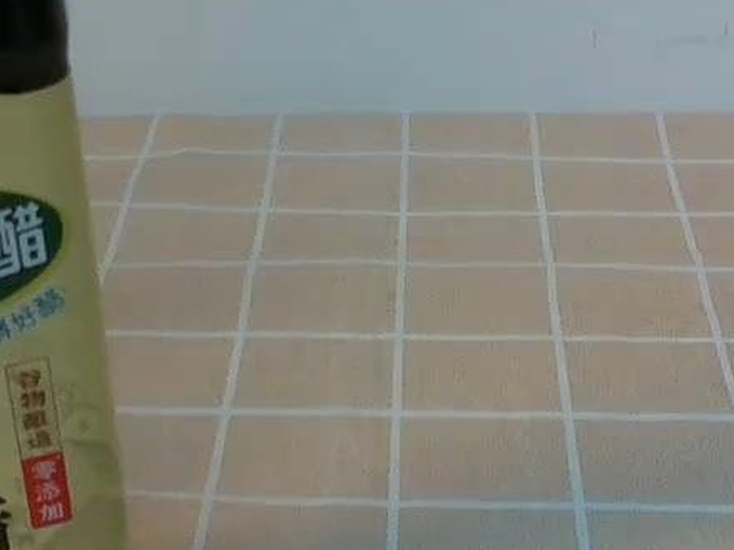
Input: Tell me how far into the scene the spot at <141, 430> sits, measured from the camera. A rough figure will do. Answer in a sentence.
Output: In camera coordinates, the spot at <141, 430> has a depth of 41 centimetres.
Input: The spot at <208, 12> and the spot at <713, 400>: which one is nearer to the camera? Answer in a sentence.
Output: Comparing the spot at <208, 12> and the spot at <713, 400>, the smaller distance from the camera belongs to the spot at <713, 400>.
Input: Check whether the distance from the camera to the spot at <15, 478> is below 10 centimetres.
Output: no
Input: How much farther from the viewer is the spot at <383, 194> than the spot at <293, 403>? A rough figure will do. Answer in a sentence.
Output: The additional distance from the camera to the spot at <383, 194>, beyond the spot at <293, 403>, is 11 centimetres.
